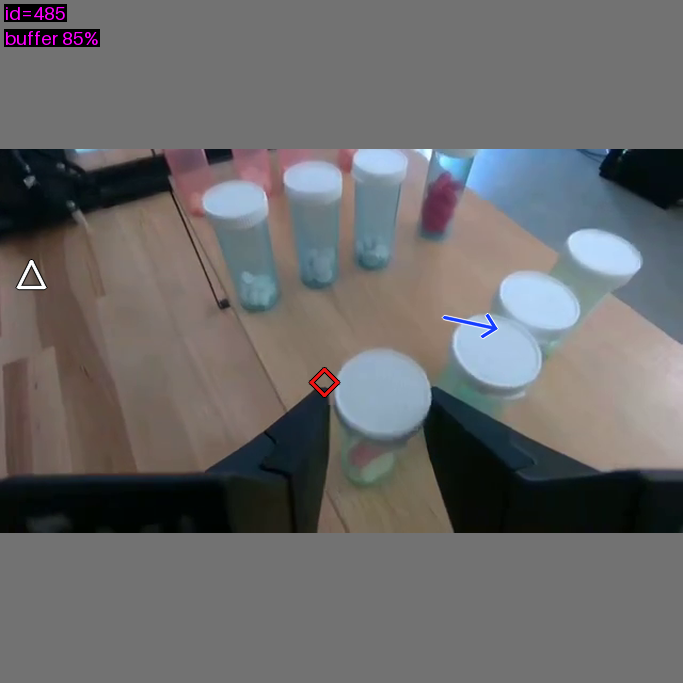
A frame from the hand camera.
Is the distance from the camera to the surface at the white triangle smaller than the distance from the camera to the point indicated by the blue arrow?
no
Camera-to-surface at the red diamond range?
The surface at the red diamond has a depth from the camera of 16.4cm.
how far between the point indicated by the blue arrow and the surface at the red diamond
The straight-line distance between the point indicated by the blue arrow and the surface at the red diamond is 8.4cm.
